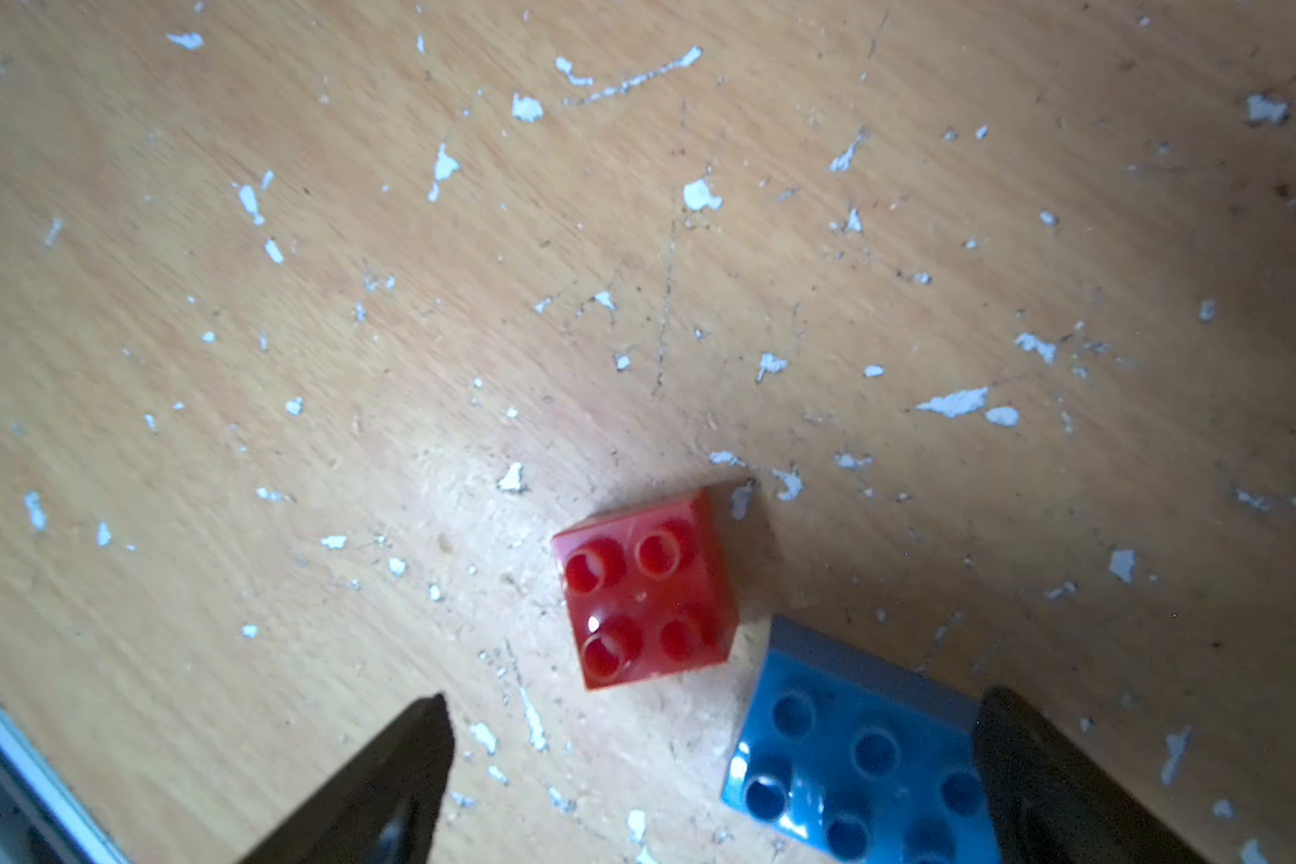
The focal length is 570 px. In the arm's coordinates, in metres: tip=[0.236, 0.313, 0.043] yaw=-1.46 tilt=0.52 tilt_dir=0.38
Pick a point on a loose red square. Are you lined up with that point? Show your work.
Loose red square: pixel (644, 594)
Spot straight below the gripper: (714, 677)
Error right in the image ≈ -0.015 m
Error up in the image ≈ 0.014 m
Image right, in the arm's axes = (cos(yaw), sin(yaw)) = (cos(-1.46), sin(-1.46)) = (0.111, -0.994)
Image up, in the arm's axes = (-sin(yaw), cos(yaw)) = (0.994, 0.111)
Move = error right × image right + error up × image up = -0.015 × (0.111, -0.994) + 0.014 × (0.994, 0.111) = (0.012, 0.016) m
Target = tip + move = (0.236, 0.313) + (0.012, 0.016) = (0.248, 0.329) m
Distance to move = √(0.012² + 0.016²) = 0.02000 m
Lined up (within 0.02 m)? 0.02000 ≥ 0.02, so no
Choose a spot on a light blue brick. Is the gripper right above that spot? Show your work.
Light blue brick: pixel (861, 776)
Spot straight below the gripper: (714, 677)
Error right in the image ≈ 0.028 m
Error up in the image ≈ -0.015 m
Image right, in the arm's axes = (cos(yaw), sin(yaw)) = (cos(-1.46), sin(-1.46)) = (0.111, -0.994)
Image up, in the arm's axes = (-sin(yaw), cos(yaw)) = (0.994, 0.111)
Move = error right × image right + error up × image up = 0.028 × (0.111, -0.994) + (-0.015) × (0.994, 0.111) = (-0.012, -0.029) m
Target = tip + move = (0.236, 0.313) + (-0.012, -0.029) = (0.224, 0.284) m
Distance to move = √((-0.012)² + (-0.029)²) = 0.031 m
Lined up (within 0.02 m)? 0.031 ≥ 0.02, so no
